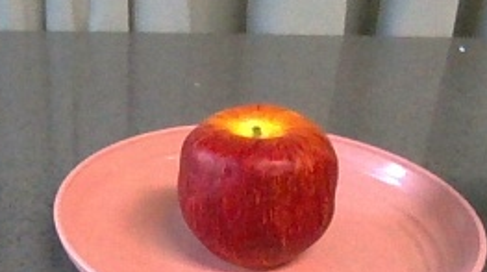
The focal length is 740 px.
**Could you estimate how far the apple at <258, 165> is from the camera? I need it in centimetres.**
Around 30.1 centimetres.

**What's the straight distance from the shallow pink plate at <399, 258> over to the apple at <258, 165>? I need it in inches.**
Around 3.8 inches.

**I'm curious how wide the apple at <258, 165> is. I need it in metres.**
Around 0.067 metres.

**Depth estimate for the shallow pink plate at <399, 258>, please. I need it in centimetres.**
Around 34.8 centimetres.

